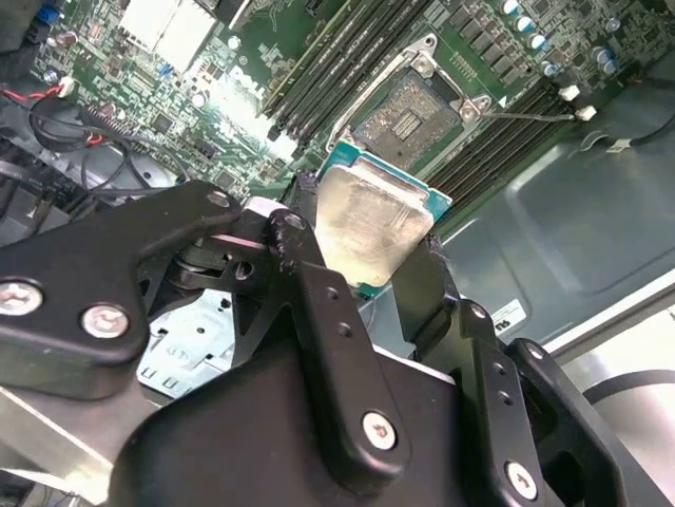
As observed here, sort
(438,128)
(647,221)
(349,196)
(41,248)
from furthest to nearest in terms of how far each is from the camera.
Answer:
(438,128), (647,221), (349,196), (41,248)

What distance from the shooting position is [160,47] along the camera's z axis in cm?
26.1

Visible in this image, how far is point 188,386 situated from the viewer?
33.7 cm

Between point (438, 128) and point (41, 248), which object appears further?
point (438, 128)

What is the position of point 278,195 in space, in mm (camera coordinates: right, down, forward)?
(-44, -44, 328)

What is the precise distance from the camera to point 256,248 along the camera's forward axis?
0.106 metres

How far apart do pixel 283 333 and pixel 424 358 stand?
45mm

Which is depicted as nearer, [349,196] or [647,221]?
[349,196]

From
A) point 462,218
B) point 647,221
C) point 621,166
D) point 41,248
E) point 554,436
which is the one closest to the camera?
point 41,248

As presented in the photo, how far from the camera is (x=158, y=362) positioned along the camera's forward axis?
0.322 metres

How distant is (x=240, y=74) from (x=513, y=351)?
0.245 metres

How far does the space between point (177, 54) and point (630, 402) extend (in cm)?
41.7

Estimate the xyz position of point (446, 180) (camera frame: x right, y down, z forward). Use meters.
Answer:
(0.084, -0.054, 0.317)

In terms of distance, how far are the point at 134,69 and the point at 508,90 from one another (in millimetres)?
250

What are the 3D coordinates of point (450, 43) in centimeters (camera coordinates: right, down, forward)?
(7.3, -13.1, 26.3)

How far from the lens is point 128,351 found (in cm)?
5.9

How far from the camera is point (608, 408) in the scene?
0.333 m

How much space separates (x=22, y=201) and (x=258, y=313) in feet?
0.751

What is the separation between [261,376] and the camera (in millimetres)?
69

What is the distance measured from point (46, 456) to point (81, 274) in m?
0.026

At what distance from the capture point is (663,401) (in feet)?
1.044

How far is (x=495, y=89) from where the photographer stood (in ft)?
0.913

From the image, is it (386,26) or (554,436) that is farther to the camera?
(386,26)
